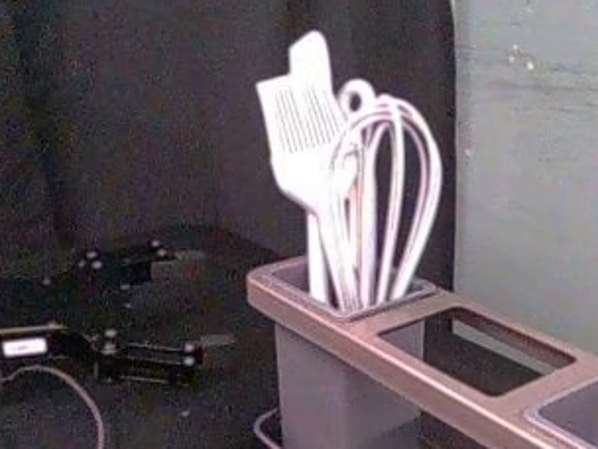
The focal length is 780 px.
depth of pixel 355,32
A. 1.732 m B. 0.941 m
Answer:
B.
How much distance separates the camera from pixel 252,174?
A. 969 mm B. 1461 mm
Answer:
A.
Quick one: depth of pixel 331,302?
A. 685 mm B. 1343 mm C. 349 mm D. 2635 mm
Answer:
C.
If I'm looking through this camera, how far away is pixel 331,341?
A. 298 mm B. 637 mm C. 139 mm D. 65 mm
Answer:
A.
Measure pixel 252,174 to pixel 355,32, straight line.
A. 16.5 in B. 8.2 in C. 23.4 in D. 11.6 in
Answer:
B.
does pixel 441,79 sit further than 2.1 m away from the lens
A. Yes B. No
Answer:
B.
